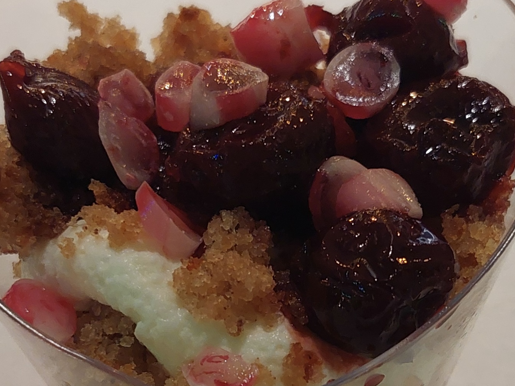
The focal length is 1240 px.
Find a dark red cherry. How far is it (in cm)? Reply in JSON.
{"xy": [254, 156], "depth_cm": 13.7}
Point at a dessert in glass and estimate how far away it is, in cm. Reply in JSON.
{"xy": [242, 203], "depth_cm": 14.0}
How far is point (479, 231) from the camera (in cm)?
13.8
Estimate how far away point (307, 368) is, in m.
0.131
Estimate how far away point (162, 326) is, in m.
0.135
